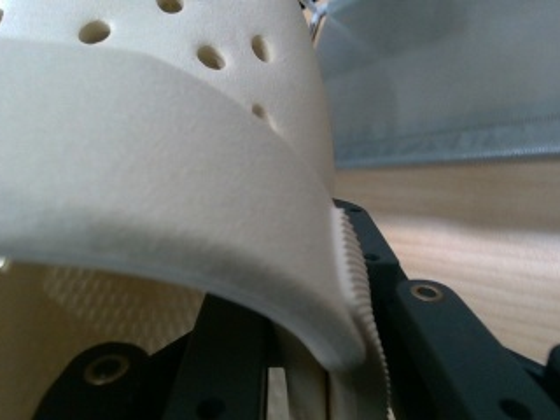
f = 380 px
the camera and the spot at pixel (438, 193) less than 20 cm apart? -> No
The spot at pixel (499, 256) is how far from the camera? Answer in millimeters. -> 259 mm
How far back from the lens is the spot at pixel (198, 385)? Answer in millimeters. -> 53 mm
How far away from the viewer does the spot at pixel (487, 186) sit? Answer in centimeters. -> 28.2 cm
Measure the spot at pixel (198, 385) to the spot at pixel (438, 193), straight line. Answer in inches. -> 11.7 in
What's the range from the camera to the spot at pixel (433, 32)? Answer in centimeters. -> 37.2 cm
